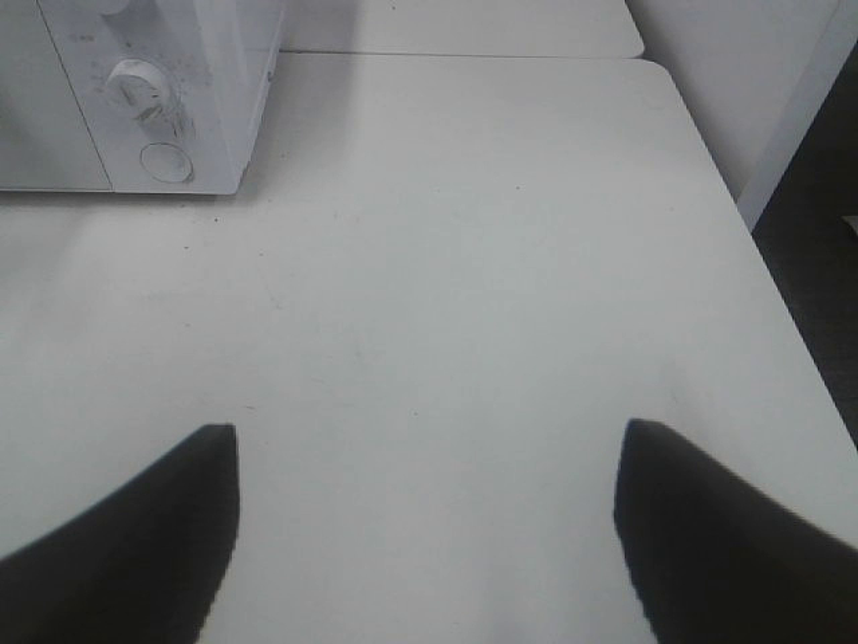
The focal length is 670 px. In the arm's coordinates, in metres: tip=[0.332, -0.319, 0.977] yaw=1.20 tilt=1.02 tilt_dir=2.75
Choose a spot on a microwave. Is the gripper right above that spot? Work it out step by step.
Microwave: at (79, 121)
Spot straight below the gripper: below the picture
Offset right in the picture ≈ -0.225 m
Offset up in the picture ≈ 0.332 m
Picture right, in the arm's axes = (cos(yaw), sin(yaw)) = (cos(1.20), sin(1.20)) = (0.362, 0.932)
Picture up, in the arm's axes = (-sin(yaw), cos(yaw)) = (-0.932, 0.362)
Move = offset right × picture right + offset up × picture up = -0.225 × (0.362, 0.932) + 0.332 × (-0.932, 0.362) = (-0.391, -0.090) m
New position = tip + move = (0.332, -0.319) + (-0.391, -0.090) = (-0.059, -0.409) m
Distance to move = √((-0.391)² + (-0.090)²) = 0.401 m
Lined up (within 0.02 m)? 0.401 ≥ 0.02, so no
